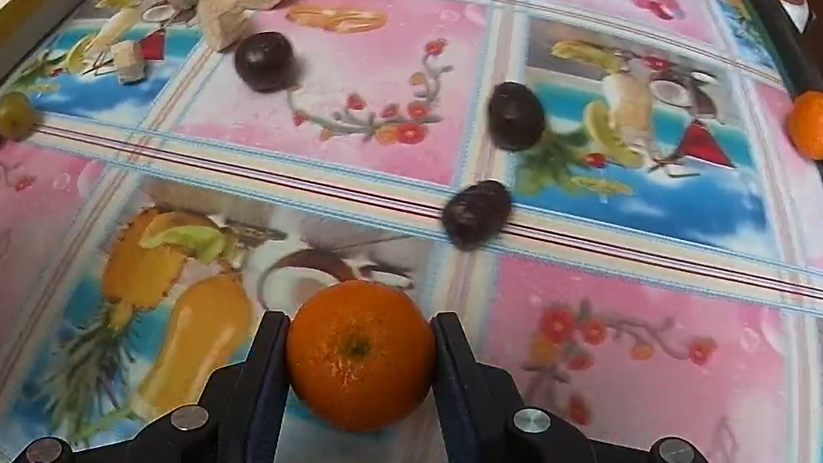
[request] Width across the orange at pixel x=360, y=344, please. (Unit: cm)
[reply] ~3.2 centimetres.
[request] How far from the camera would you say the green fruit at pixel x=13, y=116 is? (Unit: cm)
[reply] ~20.3 centimetres.
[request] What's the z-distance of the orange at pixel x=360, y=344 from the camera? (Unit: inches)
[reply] ~3.8 inches.
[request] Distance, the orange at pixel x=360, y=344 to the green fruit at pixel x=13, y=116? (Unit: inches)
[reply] ~8.5 inches.
